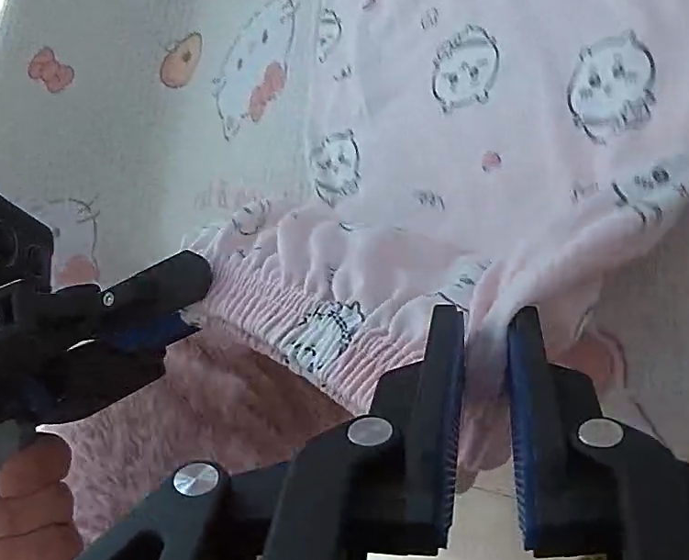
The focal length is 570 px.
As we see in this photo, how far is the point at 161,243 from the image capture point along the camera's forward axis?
56.6 cm

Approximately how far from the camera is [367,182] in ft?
0.95

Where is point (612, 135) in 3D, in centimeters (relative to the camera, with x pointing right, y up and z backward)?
(9.2, 4.9, -17.4)

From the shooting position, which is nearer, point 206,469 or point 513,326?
point 206,469

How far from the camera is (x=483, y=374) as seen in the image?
121 mm

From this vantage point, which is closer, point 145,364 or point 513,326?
point 513,326

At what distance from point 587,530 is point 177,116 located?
569 mm

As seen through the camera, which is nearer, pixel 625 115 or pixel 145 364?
pixel 625 115

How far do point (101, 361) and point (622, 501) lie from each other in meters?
0.19

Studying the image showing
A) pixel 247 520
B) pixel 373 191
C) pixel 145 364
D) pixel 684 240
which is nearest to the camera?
pixel 247 520

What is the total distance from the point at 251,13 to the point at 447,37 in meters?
0.27

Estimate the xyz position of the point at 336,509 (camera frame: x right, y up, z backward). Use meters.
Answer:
(-0.002, -0.030, -0.070)

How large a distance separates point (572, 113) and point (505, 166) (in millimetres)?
37

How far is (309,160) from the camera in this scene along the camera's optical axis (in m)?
0.34

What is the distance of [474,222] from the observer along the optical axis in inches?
8.98

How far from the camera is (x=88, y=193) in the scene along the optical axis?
562 millimetres

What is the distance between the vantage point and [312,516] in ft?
0.23

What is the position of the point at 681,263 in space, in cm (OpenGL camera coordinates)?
(10.7, 0.3, -15.8)

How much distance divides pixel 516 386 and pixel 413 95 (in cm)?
19.8

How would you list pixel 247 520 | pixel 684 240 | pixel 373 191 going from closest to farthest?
pixel 247 520 → pixel 684 240 → pixel 373 191

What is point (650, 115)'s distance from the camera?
0.532 ft

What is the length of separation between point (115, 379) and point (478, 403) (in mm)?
146

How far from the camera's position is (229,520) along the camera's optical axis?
0.07 metres
